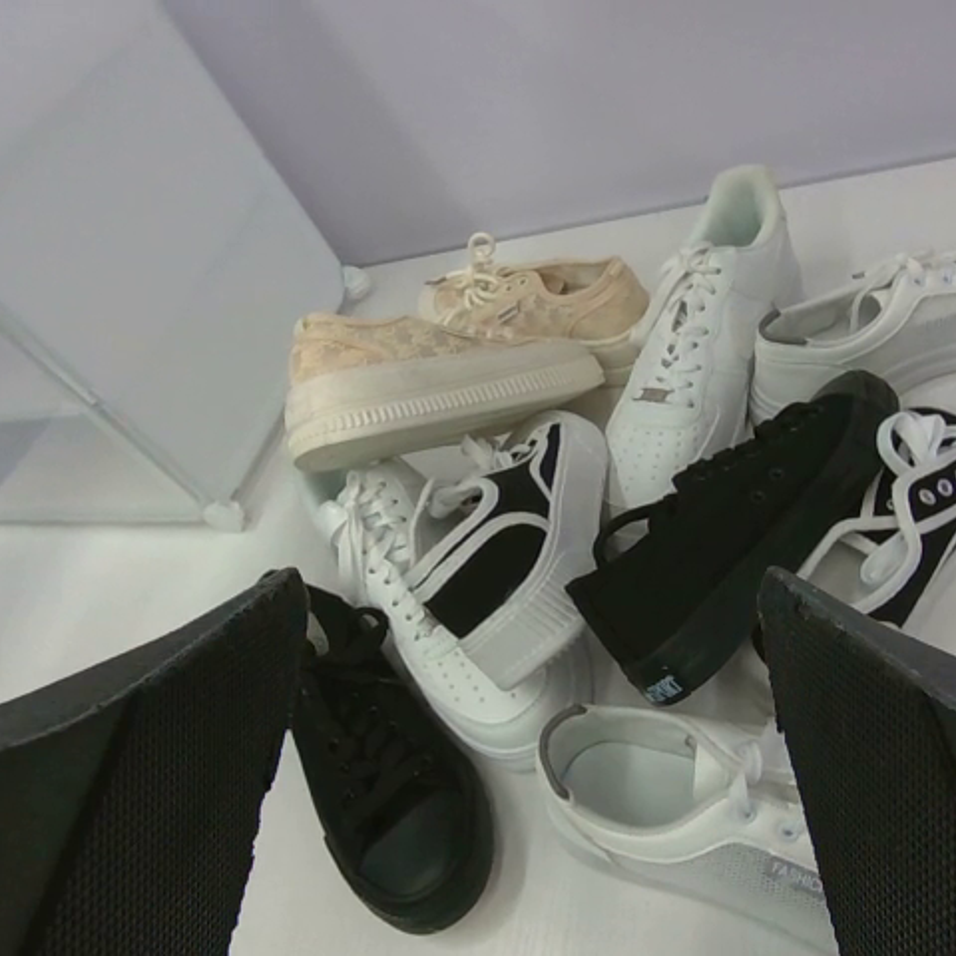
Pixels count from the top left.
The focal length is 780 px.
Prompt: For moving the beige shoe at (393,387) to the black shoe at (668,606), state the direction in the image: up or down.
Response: Down.

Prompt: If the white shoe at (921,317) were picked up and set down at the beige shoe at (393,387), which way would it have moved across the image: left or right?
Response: Left.

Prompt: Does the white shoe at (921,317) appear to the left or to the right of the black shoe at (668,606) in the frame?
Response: Right.

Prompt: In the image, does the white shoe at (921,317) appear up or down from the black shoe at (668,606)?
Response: Up.

